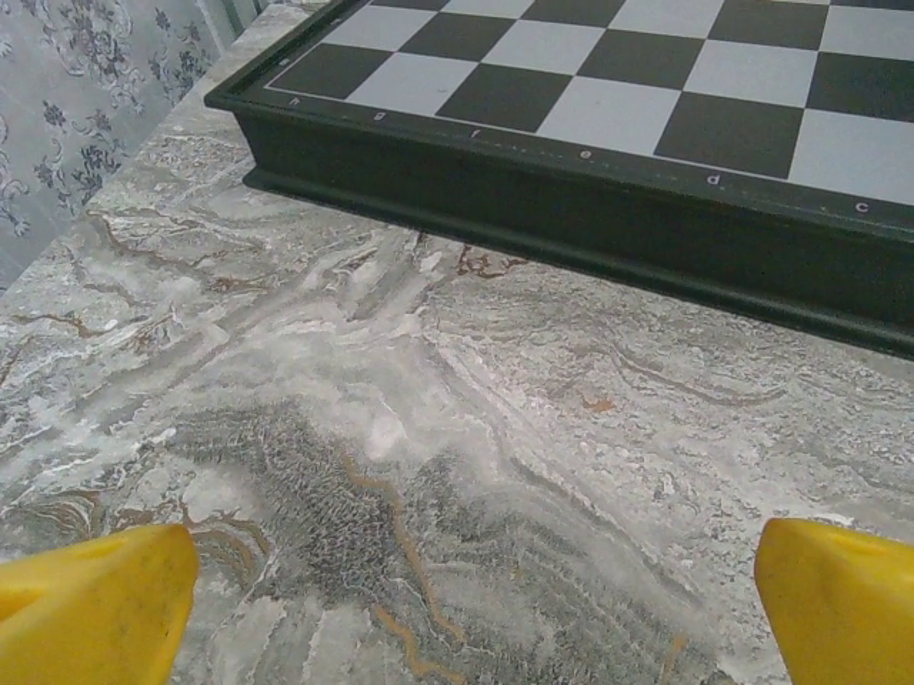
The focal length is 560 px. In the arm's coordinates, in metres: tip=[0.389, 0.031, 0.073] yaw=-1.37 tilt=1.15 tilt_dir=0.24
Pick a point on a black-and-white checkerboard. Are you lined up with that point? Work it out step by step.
Black-and-white checkerboard: pixel (791, 93)
Going straight down, the gripper lands at: (489, 634)
Gap right in the image ≈ 0.109 m
Gap up in the image ≈ 0.154 m
Image right, in the arm's axes = (cos(yaw), sin(yaw)) = (cos(-1.37), sin(-1.37)) = (0.199, -0.980)
Image up, in the arm's axes = (-sin(yaw), cos(yaw)) = (0.980, 0.199)
Move = gap right * image right + gap up * image up = 0.109 * (0.199, -0.980) + 0.154 * (0.980, 0.199) = (0.173, -0.076) m
Goal = tip + move = (0.389, 0.031) + (0.173, -0.076) = (0.562, -0.045) m
Distance to move = sqrt(0.173^2 + (-0.076)^2) = 0.189 m
Lined up (within 0.02 m)? 0.189 >= 0.02, so no
